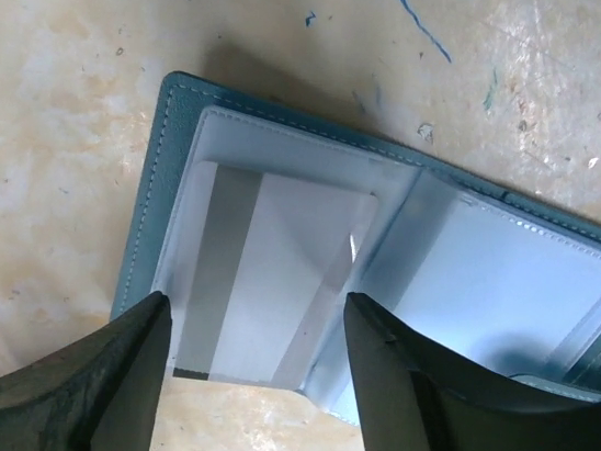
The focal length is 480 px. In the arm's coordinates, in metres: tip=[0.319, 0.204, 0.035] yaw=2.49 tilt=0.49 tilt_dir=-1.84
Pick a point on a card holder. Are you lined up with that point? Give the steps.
Card holder: pixel (296, 212)
Where the gripper would land: (262, 292)
Offset right in the image ≈ 0.011 m
Offset up in the image ≈ 0.028 m
Image right, in the arm's axes = (cos(yaw), sin(yaw)) = (cos(2.49), sin(2.49)) = (-0.795, 0.606)
Image up, in the arm's axes = (-sin(yaw), cos(yaw)) = (-0.606, -0.795)
Move = offset right * image right + offset up * image up = 0.011 * (-0.795, 0.606) + 0.028 * (-0.606, -0.795) = (-0.026, -0.016) m
Goal = tip + move = (0.319, 0.204) + (-0.026, -0.016) = (0.293, 0.188) m
Distance to move = sqrt((-0.026)^2 + (-0.016)^2) = 0.031 m
Lined up (within 0.02 m)? 0.031 >= 0.02, so no
